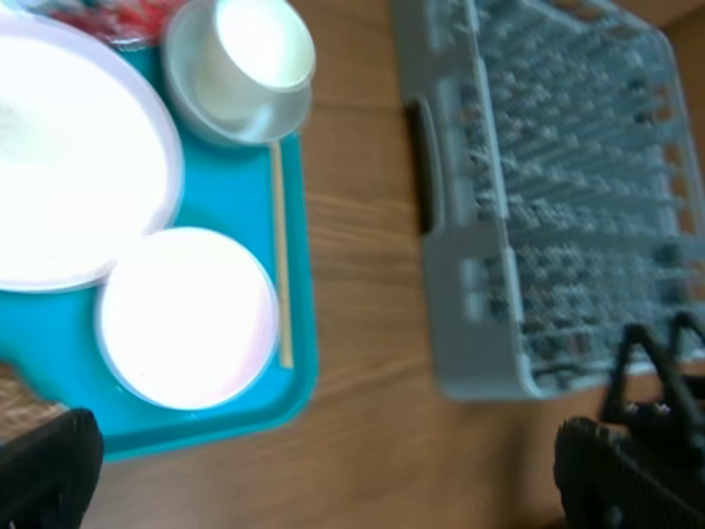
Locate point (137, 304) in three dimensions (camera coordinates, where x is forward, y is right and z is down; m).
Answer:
(0.320, -0.148, 0.028)

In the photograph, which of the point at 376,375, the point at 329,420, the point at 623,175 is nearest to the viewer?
the point at 329,420

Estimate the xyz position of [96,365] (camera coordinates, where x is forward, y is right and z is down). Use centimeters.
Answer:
(31.4, -17.4, 6.8)

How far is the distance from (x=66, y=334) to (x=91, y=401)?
48mm

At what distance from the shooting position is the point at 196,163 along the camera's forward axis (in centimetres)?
38.2

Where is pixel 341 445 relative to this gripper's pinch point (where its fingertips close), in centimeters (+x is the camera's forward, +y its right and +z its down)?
(32.5, -0.5, 12.6)

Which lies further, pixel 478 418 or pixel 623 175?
pixel 623 175

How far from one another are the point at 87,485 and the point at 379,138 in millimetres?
465

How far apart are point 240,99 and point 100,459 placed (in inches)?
11.84

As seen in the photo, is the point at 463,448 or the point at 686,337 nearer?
the point at 686,337

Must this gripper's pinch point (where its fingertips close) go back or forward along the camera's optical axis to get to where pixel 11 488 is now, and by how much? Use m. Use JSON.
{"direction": "back", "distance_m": 0.028}

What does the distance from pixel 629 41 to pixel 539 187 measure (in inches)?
14.89

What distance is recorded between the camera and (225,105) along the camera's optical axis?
1.152 feet

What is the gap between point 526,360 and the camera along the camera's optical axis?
1.400ft

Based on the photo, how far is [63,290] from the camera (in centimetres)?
31.1

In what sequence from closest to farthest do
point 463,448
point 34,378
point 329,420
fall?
point 34,378, point 329,420, point 463,448

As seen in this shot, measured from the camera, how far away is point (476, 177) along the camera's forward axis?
1.542 ft

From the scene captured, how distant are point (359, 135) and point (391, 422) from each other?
288 millimetres

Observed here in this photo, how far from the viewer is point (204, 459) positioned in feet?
1.144

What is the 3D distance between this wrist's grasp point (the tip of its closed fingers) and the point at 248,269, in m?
0.264

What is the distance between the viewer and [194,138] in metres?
0.384

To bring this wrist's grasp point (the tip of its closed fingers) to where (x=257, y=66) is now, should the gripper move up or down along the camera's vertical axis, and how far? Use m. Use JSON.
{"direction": "up", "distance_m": 0.171}

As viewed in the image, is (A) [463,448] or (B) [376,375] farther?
(A) [463,448]

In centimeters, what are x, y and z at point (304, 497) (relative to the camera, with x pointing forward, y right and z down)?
(39.0, -4.0, 19.2)

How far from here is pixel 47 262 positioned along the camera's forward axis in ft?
0.994

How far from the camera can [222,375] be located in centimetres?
33.8

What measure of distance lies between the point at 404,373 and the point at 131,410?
256 millimetres
